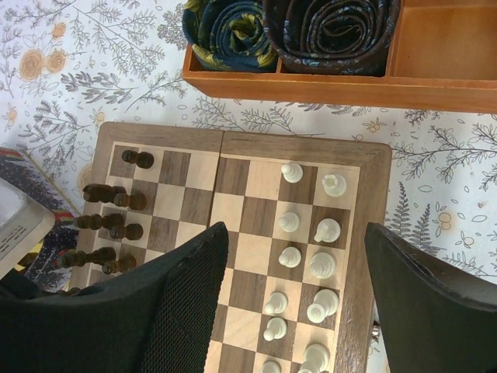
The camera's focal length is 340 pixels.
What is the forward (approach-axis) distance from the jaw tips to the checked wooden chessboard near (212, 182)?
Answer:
Approximately 111 mm.
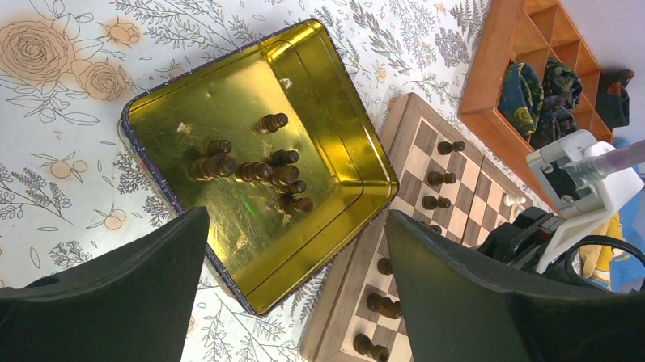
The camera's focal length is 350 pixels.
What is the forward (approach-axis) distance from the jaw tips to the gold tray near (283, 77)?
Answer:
Approximately 183 mm.
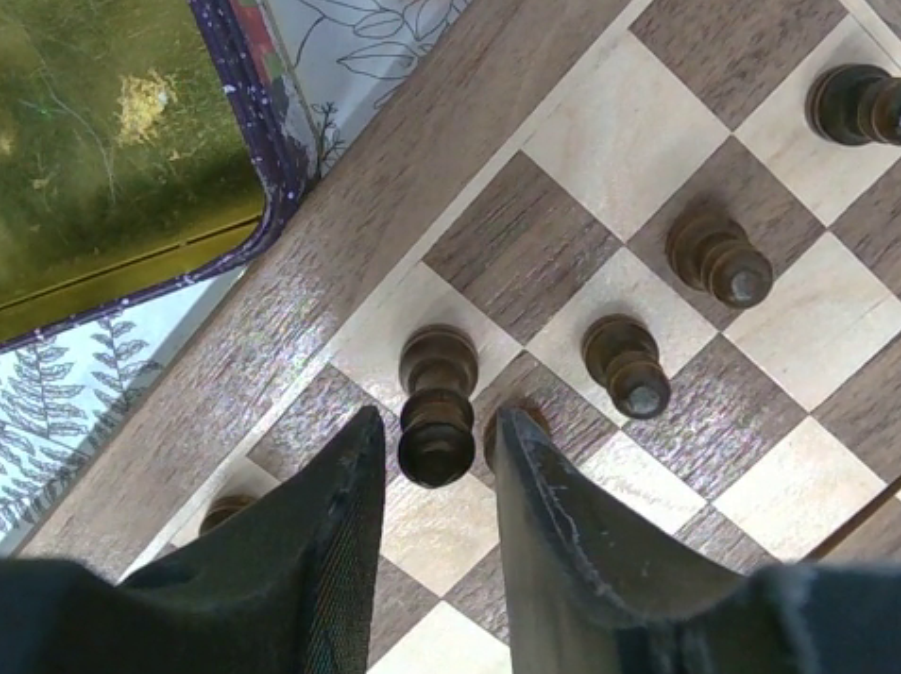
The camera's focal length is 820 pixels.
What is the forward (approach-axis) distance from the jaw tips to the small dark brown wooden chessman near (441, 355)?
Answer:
Approximately 23 mm.
